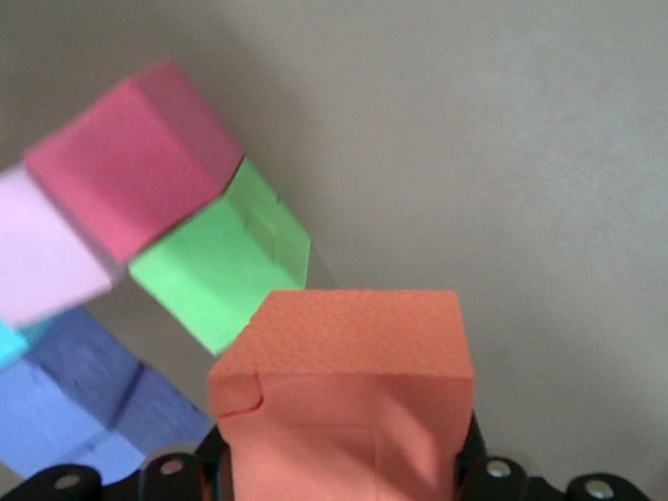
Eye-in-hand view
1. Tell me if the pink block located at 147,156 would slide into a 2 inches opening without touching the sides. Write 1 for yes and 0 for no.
0
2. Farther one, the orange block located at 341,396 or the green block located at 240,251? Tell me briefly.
I'd go with the green block.
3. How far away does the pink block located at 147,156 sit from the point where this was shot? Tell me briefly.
Somewhere near 9.0 inches.
